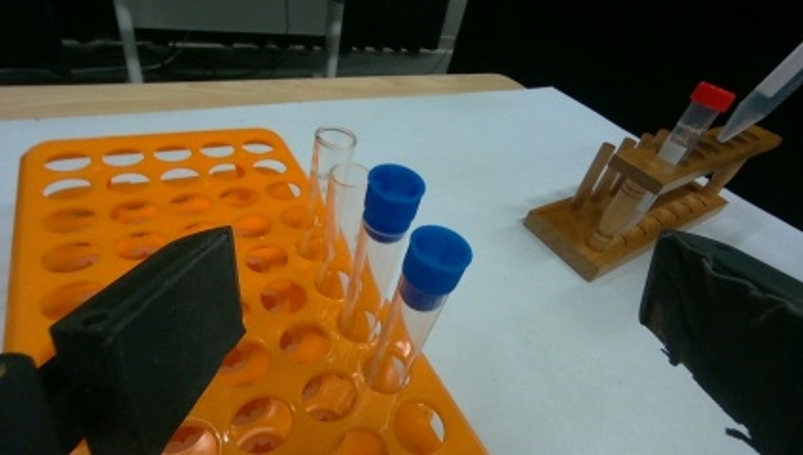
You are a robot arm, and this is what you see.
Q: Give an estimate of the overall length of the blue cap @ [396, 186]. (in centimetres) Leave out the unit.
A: 2.1
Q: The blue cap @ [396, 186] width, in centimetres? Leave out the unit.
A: 1.4
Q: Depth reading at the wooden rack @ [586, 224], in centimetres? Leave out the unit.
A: 31.4
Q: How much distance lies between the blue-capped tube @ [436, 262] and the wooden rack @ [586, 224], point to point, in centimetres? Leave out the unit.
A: 25.4
